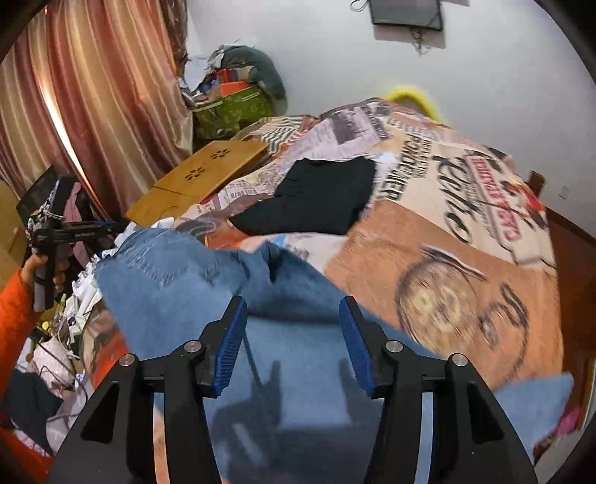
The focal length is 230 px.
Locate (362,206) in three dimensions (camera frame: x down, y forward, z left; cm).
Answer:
(-6.6, 34.9, -11.2)

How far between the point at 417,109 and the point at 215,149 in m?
1.155

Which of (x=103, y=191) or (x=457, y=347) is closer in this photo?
(x=457, y=347)

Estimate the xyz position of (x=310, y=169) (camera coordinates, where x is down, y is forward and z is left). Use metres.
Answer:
(-0.180, 0.503, -0.043)

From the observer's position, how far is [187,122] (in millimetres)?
1419

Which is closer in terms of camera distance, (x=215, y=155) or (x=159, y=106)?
(x=215, y=155)

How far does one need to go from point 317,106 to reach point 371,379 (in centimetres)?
171.6

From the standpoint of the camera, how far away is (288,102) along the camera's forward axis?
1488 millimetres

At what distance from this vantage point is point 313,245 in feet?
1.005

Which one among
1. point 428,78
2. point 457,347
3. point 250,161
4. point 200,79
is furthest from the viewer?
point 200,79

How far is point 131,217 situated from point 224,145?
471 mm

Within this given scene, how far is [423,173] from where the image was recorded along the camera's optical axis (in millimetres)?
429

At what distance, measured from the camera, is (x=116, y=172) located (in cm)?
114.7

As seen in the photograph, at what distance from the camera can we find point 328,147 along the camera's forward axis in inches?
22.45

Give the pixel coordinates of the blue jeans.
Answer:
[261,335]

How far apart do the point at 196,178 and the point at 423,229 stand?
27.33 inches

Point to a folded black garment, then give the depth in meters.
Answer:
(317,201), 0.402 meters

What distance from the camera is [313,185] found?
464 mm

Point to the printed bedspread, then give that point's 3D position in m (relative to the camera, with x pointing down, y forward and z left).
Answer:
(466, 268), at (0.029, 0.260, -0.251)

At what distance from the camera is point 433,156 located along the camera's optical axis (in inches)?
17.86
